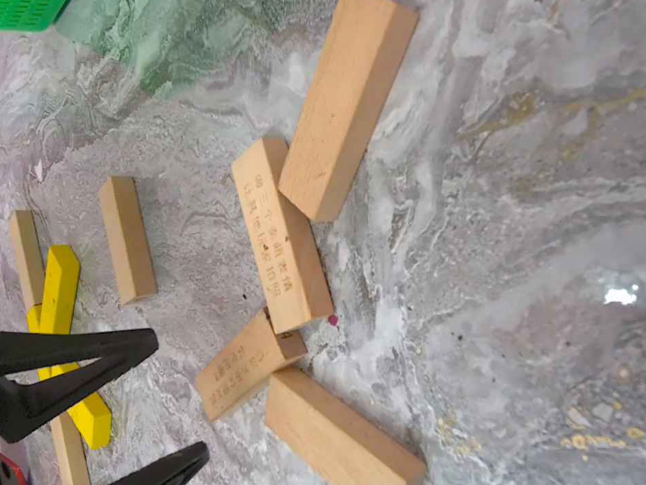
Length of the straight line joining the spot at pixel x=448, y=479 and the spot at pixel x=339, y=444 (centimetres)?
4.2 centimeters
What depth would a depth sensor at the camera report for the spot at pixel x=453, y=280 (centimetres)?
15.4 centimeters
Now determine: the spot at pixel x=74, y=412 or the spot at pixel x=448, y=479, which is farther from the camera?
The spot at pixel x=74, y=412
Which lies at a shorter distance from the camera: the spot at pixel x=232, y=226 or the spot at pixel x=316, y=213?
The spot at pixel x=316, y=213
